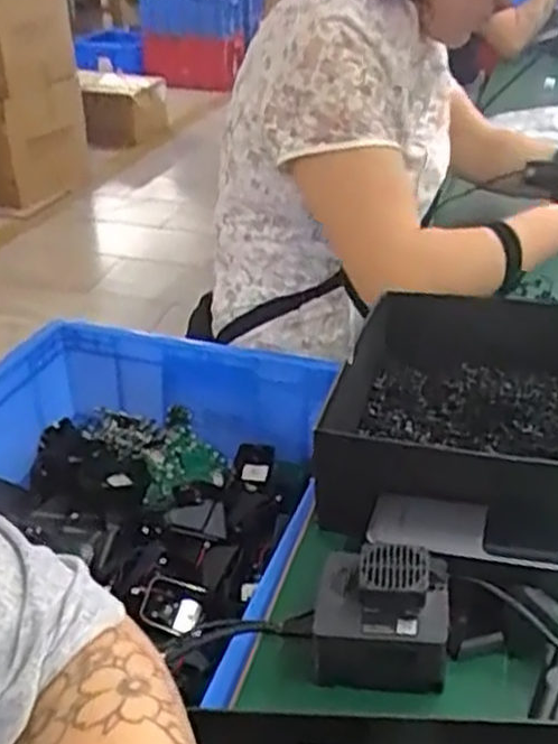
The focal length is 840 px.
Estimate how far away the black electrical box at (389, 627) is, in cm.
50.8
